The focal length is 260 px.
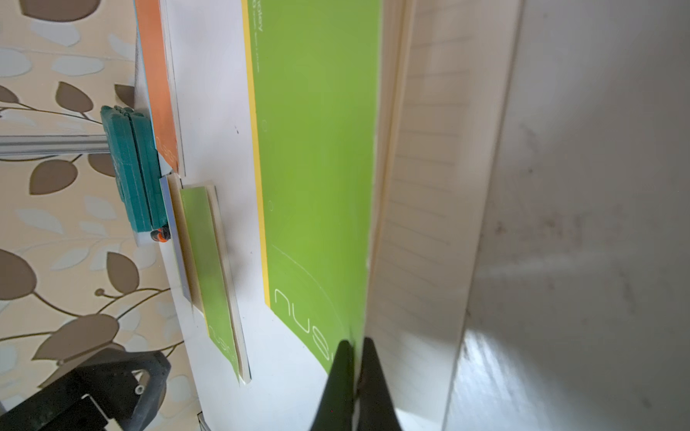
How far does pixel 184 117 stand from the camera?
11.78 inches

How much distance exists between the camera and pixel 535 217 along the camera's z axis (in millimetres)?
70

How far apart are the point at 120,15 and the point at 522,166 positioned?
0.62 m

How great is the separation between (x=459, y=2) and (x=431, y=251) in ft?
0.24

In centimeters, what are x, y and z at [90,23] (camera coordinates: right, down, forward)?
(-41.3, -29.0, 41.7)

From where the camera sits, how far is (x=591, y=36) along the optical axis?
56 millimetres

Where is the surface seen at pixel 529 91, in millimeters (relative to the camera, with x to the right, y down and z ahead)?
(47, -29, 65)

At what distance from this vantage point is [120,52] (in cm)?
47.5

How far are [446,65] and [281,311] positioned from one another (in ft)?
0.62

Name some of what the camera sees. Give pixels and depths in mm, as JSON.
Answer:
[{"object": "white table", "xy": [596, 182], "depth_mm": 60}, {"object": "green notebook", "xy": [316, 161], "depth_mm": 129}, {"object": "orange notebook", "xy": [156, 81], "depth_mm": 353}]

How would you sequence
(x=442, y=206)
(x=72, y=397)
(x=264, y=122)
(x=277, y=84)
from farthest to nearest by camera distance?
1. (x=72, y=397)
2. (x=264, y=122)
3. (x=277, y=84)
4. (x=442, y=206)

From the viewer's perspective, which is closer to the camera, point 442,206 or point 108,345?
point 442,206

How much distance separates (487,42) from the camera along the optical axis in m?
0.07

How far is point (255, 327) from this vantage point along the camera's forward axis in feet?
0.85

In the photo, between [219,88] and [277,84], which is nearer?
[277,84]

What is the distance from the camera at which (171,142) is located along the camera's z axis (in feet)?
1.17

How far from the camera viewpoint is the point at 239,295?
27.4cm

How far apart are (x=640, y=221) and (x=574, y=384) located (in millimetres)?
45
